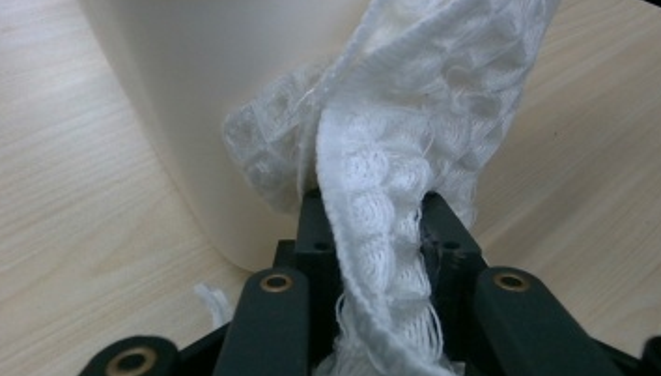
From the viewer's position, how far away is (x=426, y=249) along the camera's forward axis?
3.34 inches

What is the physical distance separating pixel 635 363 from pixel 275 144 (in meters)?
0.082

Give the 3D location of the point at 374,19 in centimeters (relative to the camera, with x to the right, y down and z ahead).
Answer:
(1.0, -3.8, 9.2)

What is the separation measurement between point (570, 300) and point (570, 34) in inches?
10.11

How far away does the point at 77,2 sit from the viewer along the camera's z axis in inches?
14.67

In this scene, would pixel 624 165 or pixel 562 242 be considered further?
pixel 624 165

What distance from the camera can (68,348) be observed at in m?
0.181

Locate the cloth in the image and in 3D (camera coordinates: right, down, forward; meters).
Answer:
[389,152], at (0.014, -0.008, 0.094)

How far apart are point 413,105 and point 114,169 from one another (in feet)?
0.702

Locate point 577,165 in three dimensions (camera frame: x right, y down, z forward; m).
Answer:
(0.156, -0.014, 0.252)

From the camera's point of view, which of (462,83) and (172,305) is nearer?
(462,83)

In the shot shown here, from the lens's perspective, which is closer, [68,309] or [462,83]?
[462,83]

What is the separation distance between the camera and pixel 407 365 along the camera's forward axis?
0.066m

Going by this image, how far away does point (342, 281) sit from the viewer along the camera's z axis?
0.256 feet

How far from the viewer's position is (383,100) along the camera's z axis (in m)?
0.093

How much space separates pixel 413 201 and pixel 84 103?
278 mm

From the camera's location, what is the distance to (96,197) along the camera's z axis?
9.19 inches

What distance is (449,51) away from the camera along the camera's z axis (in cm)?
8.9
